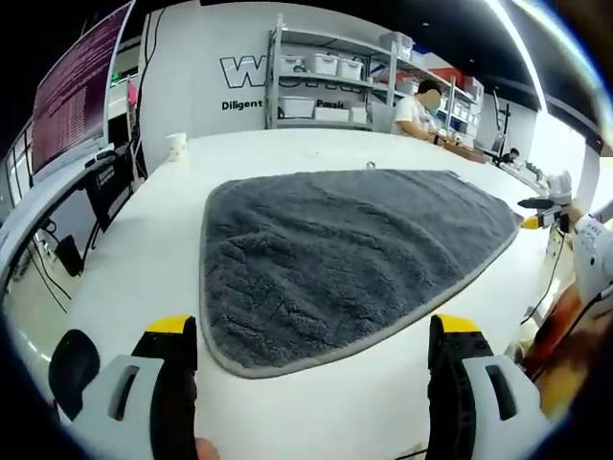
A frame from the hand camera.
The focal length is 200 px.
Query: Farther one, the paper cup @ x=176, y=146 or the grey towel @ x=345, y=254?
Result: the paper cup
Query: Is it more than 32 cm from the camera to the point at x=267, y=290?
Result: no
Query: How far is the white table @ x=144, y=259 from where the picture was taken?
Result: 18.0 cm
